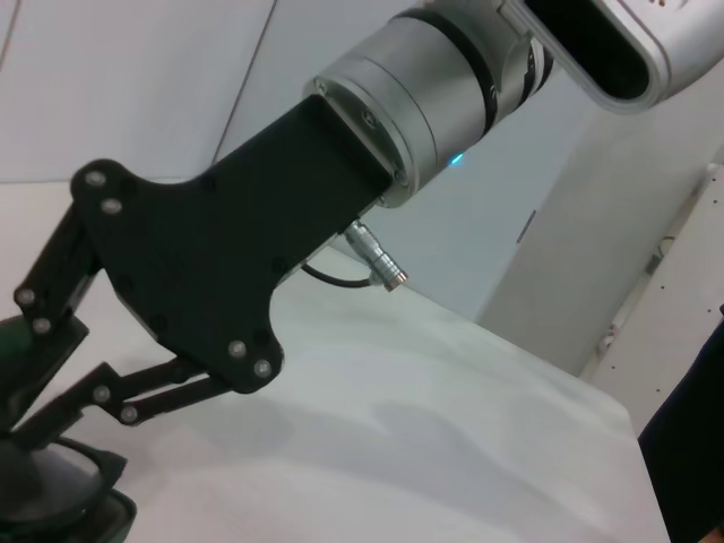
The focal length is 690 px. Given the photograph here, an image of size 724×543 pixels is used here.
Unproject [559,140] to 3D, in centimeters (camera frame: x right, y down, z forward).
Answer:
(22.9, -15.0, 77.6)

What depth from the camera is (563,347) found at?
1929 millimetres

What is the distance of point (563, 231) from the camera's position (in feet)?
6.041

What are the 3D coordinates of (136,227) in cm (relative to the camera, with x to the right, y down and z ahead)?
(-7.4, -1.6, 23.6)

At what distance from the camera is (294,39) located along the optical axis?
2.751 ft

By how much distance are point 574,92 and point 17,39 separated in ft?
1.811

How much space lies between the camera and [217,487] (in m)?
0.340

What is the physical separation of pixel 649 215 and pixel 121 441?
174.7cm

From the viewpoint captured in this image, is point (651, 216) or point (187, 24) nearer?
point (187, 24)

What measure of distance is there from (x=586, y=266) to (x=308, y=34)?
4.145ft

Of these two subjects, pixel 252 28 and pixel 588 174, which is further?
pixel 588 174

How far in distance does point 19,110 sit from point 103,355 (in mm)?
245

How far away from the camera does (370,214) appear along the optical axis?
84.1 cm

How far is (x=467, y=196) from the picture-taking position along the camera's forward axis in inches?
31.87

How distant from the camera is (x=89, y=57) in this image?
579mm

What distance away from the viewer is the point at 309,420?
442 mm

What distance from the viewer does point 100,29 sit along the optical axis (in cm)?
57.5

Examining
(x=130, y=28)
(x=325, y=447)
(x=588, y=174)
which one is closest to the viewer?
(x=325, y=447)

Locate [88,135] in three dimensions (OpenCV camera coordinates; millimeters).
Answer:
(-240, -126, 628)

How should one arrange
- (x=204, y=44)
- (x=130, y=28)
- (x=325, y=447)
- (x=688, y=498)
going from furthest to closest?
(x=688, y=498)
(x=204, y=44)
(x=130, y=28)
(x=325, y=447)

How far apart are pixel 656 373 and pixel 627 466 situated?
131.8 cm

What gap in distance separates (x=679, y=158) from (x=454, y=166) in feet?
4.011

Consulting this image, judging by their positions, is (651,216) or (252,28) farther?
(651,216)
